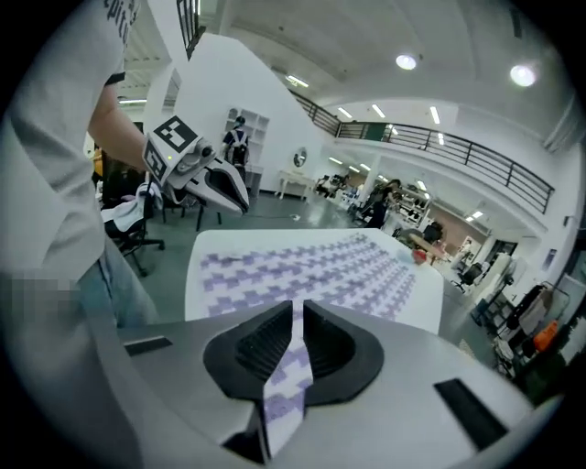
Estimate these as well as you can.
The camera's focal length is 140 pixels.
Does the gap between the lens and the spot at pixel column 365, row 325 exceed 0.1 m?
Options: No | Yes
No

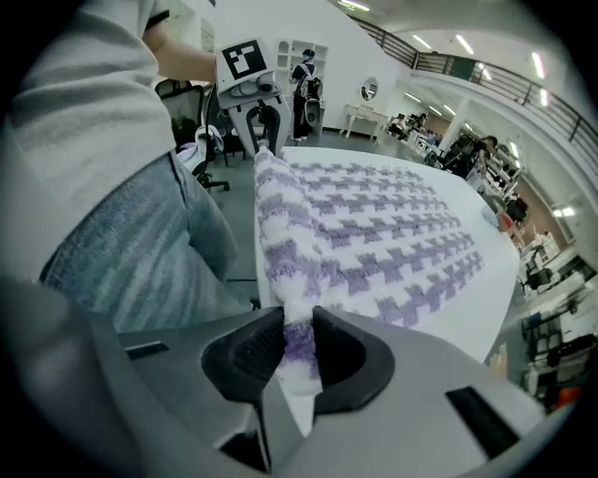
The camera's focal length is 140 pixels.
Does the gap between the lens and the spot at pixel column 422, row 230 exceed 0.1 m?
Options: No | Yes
Yes

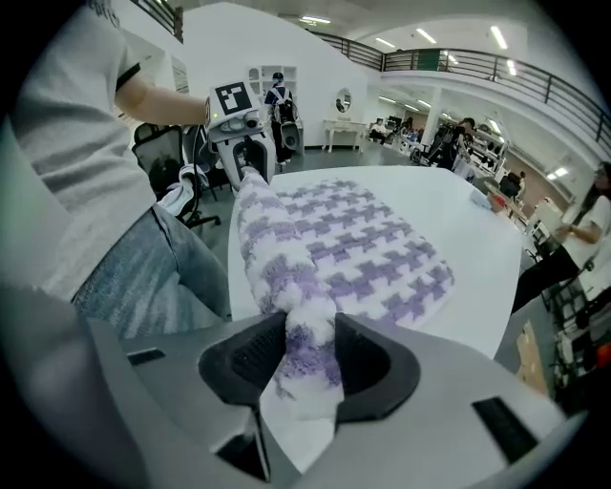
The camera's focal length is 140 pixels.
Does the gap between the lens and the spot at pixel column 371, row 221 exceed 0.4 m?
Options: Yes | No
No

